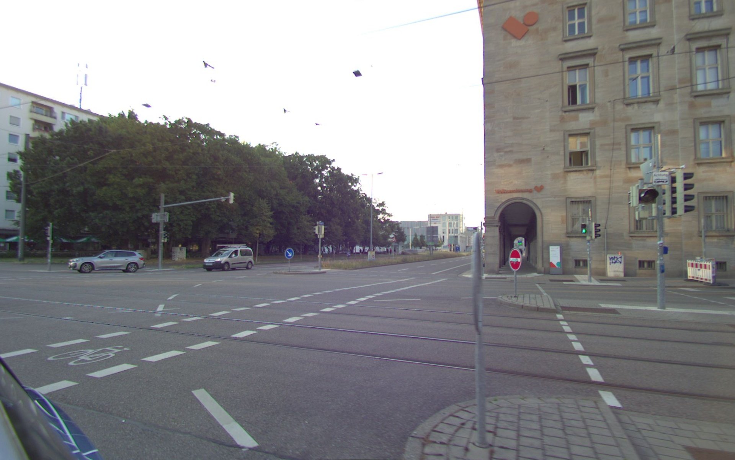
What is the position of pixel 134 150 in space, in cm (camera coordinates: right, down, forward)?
(-2381, -800, 3998)

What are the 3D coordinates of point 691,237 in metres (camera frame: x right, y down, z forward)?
(18.72, 0.48, 21.72)

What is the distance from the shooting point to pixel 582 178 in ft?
78.6

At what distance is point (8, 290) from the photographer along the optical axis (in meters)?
14.1

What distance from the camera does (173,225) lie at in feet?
134

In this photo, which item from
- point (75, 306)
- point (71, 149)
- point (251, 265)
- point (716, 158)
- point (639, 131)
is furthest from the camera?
point (71, 149)

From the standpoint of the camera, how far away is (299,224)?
199 feet

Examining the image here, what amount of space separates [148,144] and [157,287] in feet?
86.9

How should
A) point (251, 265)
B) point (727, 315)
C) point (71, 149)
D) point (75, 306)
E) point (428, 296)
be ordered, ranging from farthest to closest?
point (71, 149)
point (251, 265)
point (428, 296)
point (75, 306)
point (727, 315)

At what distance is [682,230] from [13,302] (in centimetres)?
3052

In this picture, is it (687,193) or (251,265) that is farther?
(251,265)

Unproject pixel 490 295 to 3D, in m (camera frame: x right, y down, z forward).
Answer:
(4.60, 2.31, 13.64)

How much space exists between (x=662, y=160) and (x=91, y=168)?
144 ft

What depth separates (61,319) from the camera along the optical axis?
8302mm

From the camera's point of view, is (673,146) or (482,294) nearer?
(482,294)

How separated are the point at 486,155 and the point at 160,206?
97.8ft

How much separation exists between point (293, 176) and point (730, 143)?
56.8m

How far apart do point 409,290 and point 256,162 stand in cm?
3607

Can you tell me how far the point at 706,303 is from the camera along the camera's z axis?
11.9 metres

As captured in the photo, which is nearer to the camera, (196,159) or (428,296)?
(428,296)

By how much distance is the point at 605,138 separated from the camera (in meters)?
23.6

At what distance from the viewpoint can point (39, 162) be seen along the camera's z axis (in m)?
35.4

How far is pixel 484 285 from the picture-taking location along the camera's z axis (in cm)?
1884
